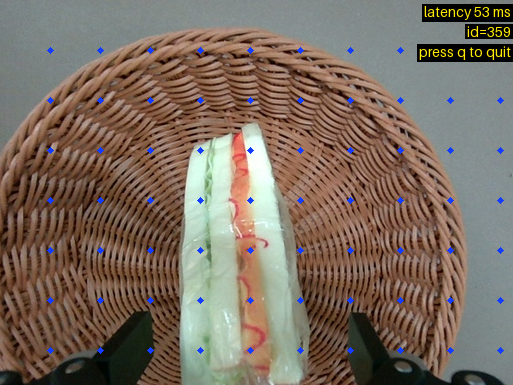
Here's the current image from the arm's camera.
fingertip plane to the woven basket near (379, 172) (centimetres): 6.6
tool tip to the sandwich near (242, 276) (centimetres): 3.4
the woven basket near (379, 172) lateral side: right
